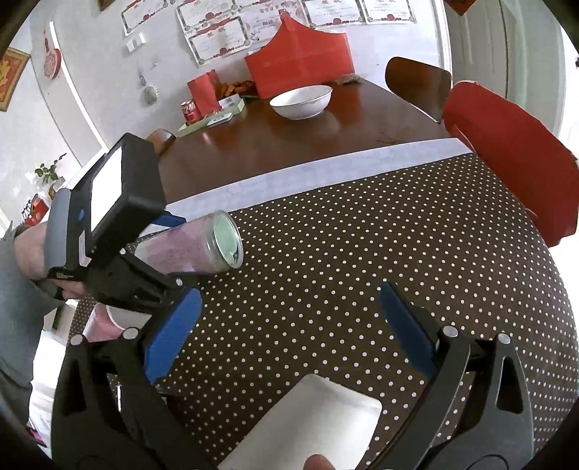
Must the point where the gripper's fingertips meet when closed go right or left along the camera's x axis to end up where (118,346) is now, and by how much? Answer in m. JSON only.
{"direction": "left", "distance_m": 0.065}

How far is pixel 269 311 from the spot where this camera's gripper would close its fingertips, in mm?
105

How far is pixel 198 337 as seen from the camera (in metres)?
0.212

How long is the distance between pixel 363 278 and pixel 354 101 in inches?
20.97

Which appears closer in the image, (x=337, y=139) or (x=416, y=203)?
(x=416, y=203)

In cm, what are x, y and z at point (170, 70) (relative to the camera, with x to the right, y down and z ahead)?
(-60.9, -77.9, 81.0)

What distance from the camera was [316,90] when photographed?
56.5 centimetres

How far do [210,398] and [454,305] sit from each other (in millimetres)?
255

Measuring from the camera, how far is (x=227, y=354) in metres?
0.192

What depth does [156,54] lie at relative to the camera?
2.377ft

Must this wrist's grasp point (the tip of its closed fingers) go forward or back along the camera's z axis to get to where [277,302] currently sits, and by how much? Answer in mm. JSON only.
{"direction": "forward", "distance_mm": 92}

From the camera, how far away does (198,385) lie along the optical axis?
0.172 metres

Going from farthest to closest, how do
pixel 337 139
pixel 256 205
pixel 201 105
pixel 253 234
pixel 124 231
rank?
1. pixel 201 105
2. pixel 337 139
3. pixel 256 205
4. pixel 253 234
5. pixel 124 231

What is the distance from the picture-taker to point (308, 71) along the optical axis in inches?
28.83

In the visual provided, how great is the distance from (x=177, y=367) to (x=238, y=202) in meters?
0.262

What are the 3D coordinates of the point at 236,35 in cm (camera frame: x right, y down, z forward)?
(-25.4, -87.6, 73.5)

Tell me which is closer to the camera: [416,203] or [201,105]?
[416,203]

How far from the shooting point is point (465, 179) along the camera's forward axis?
0.250m

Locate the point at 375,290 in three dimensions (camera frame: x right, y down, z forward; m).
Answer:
(0.082, 0.065, 0.198)

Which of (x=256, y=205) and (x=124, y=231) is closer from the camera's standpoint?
(x=124, y=231)

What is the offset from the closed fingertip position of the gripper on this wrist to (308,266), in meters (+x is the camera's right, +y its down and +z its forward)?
(0.018, 0.011, 0.110)

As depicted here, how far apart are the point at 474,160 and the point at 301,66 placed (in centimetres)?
72.8

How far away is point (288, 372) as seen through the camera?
0.550 feet

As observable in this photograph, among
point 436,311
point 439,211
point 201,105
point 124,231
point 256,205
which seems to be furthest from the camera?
point 201,105

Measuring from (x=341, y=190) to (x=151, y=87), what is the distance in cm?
120.1

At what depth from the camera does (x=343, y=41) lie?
24.87 inches

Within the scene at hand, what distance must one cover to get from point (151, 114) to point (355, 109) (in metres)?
1.106
